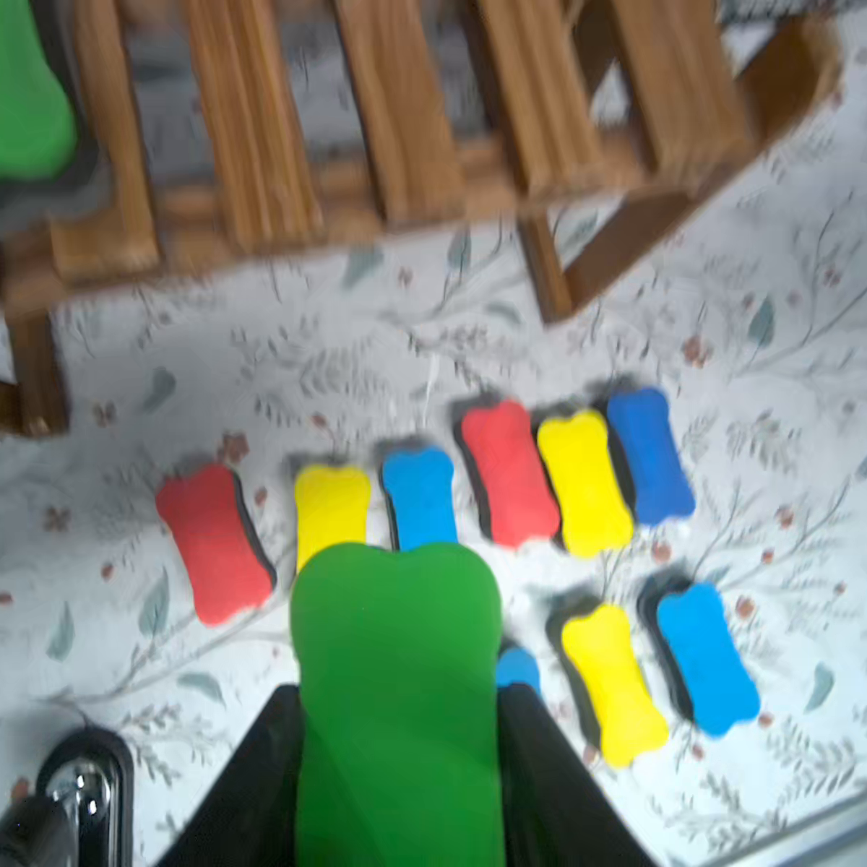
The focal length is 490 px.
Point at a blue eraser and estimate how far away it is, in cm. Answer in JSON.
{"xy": [665, 498], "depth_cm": 25.9}
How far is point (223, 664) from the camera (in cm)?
24.7
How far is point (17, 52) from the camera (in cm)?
10.2
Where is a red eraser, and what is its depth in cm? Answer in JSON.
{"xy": [206, 519], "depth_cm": 23.5}
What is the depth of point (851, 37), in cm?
33.4
